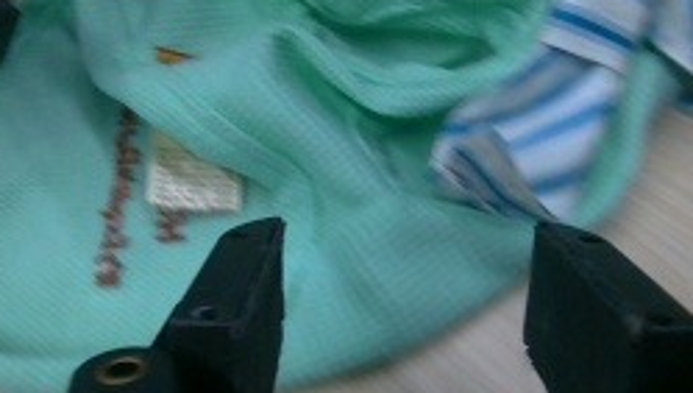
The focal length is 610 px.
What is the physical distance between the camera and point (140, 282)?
169mm

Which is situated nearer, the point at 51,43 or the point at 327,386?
the point at 327,386

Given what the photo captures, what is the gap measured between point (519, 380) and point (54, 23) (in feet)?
0.649

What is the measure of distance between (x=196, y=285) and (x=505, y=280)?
3.89 inches

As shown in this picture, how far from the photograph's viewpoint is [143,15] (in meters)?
0.207

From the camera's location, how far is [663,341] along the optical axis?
0.222 feet

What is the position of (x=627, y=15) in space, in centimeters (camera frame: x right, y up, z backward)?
(7.2, 4.6, -15.5)

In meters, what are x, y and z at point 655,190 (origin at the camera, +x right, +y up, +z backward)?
(0.088, 0.001, -0.172)

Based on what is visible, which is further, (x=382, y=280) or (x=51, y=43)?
(x=51, y=43)

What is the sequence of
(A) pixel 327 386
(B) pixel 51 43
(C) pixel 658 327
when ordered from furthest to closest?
(B) pixel 51 43, (A) pixel 327 386, (C) pixel 658 327

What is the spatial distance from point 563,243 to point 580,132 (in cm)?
7.2

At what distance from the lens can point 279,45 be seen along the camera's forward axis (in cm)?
15.7

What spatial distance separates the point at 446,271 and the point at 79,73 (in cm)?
14.5

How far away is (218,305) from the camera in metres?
0.073

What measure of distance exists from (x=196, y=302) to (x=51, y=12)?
189 millimetres

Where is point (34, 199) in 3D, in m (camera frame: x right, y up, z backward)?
(-0.098, -0.001, -0.189)

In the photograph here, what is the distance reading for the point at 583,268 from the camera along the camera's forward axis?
3.21 inches

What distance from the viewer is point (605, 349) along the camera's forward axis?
74 millimetres

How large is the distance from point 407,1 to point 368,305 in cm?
8.4

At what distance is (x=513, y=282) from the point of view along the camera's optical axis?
6.21 inches

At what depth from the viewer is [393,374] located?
0.149m

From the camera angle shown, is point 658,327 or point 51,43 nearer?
point 658,327

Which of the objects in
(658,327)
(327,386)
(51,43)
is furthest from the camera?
(51,43)
